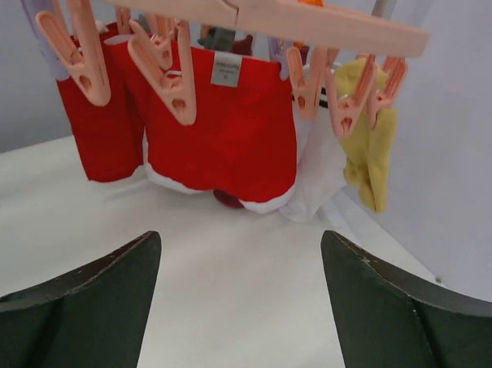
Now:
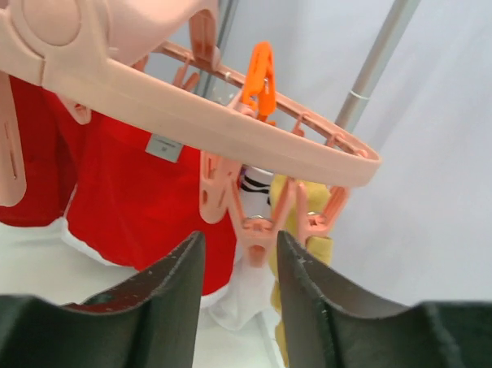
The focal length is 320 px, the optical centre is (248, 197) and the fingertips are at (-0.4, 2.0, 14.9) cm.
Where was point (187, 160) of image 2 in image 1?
[246, 82]
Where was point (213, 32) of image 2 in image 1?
out of view
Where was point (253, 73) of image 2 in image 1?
out of view
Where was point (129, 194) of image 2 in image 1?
[202, 125]
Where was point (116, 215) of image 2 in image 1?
[193, 147]
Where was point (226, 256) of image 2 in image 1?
[289, 160]
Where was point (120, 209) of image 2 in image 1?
[196, 141]
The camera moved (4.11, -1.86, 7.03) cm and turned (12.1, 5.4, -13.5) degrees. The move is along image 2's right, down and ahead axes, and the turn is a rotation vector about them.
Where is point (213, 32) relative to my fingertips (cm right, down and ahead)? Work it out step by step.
Match in image 1: out of view, so can't triangulate
Depth ~ 28.4 cm
Right of the camera ~ -3.2 cm
Down from the camera ~ -14.8 cm
Offset = (right, down, depth) - fingertips = (-3.2, -14.8, 28.4) - (-0.4, 2.0, 14.9) = (-2.8, -16.8, 13.5) cm
If I closed now, would that point be between the fingertips? no
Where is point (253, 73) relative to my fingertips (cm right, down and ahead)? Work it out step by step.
Match in image 1: out of view, so can't triangulate
Depth ~ 23.5 cm
Right of the camera = (x - centre x) * depth / focal length = (253 - 248) * 23.5 / 320 = 0.4 cm
Down from the camera = (y - centre y) * depth / focal length = (73 - 197) * 23.5 / 320 = -9.1 cm
Offset = (right, down, depth) - fingertips = (0.4, -9.1, 23.5) - (-0.4, 2.0, 14.9) = (0.8, -11.1, 8.6) cm
If I closed now, would that point be between the fingertips? no
